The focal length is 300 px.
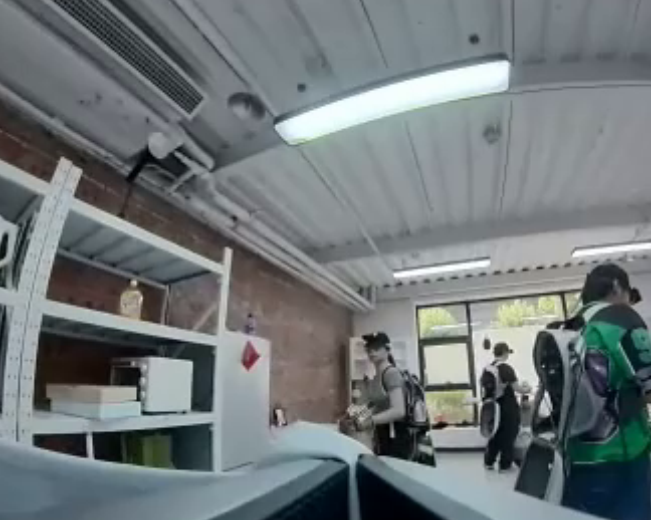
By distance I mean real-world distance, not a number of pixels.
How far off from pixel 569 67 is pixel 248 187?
2564 mm

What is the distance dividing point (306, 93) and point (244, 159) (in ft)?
2.056

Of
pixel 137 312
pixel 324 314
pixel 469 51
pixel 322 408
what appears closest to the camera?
pixel 137 312

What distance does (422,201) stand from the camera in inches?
113.95

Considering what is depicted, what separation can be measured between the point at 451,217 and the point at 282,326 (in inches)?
87.98

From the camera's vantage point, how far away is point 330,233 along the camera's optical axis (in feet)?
11.879

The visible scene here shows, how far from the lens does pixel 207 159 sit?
2.156 m

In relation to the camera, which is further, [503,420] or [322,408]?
[322,408]

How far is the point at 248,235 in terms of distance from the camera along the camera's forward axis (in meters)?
2.749

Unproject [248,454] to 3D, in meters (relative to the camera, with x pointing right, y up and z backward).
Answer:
(-0.524, -1.219, -1.678)

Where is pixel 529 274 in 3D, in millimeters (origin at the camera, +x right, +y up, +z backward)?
(3140, -129, -4116)

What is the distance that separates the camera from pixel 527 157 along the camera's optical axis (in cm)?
217.6

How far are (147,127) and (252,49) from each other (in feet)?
2.385

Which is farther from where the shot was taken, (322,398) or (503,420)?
(322,398)

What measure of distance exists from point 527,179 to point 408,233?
1.448 metres

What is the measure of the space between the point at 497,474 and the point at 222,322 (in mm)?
3500

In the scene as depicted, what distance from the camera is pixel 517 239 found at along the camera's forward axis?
3079 millimetres

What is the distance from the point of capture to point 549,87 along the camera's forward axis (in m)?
1.331

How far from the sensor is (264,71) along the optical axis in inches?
67.09

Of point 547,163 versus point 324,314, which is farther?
point 324,314

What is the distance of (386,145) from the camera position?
7.401 feet

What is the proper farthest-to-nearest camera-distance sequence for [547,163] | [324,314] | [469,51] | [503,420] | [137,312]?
[324,314] > [503,420] > [547,163] > [469,51] > [137,312]

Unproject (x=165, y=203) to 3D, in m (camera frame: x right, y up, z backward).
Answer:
(-1.238, 0.460, -2.287)
